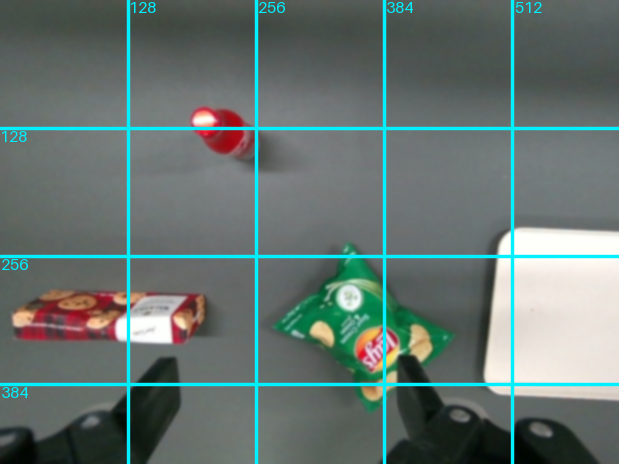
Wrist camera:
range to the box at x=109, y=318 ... 0.506 m
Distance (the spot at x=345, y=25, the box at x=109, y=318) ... 0.526 m
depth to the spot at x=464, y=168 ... 0.559 m
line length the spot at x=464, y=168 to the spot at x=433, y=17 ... 0.220 m
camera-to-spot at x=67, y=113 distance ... 0.550 m
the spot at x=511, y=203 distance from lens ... 0.565 m
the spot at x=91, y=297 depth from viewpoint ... 0.567 m
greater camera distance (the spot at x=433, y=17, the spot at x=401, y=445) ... the spot at x=433, y=17
